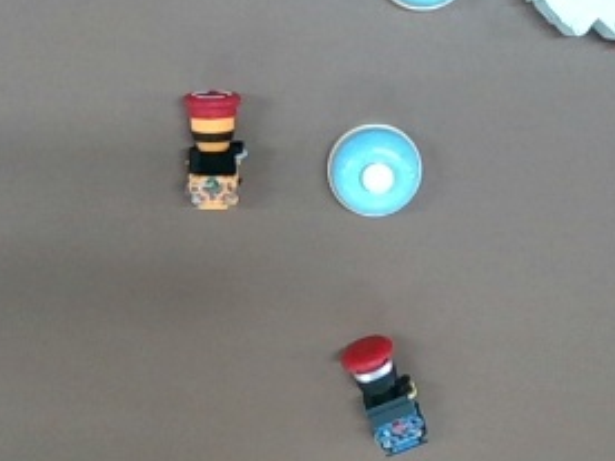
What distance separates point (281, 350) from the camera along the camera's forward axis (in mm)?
630

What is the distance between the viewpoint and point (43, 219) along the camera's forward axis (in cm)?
60.9

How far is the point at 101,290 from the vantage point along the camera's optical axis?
0.62 meters

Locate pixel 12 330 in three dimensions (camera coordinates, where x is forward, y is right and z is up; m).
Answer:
(0.629, -0.216, -0.073)

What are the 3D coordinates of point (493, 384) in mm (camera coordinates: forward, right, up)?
(634, 134, -111)

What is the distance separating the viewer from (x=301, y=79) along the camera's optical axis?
0.58 metres

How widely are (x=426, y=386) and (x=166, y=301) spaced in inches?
7.81

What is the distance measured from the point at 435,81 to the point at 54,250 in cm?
29.3

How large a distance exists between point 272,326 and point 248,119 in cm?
15.0

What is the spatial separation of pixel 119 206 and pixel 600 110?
33.9 cm

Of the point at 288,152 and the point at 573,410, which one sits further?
the point at 573,410

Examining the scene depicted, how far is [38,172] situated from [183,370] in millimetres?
177

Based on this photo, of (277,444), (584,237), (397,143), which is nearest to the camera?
(397,143)

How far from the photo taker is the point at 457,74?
58.3cm

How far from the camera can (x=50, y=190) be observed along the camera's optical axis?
0.60 metres

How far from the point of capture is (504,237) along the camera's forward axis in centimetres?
60.9

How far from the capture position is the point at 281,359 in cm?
63.2

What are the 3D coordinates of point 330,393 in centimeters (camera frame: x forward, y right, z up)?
(63.7, 1.7, -11.8)

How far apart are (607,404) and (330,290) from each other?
0.715ft

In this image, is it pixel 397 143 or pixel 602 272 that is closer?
pixel 397 143

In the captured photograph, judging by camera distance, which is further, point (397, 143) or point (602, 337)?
point (602, 337)

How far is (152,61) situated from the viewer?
0.58 metres

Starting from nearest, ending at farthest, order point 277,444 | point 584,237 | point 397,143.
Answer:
point 397,143 < point 584,237 < point 277,444
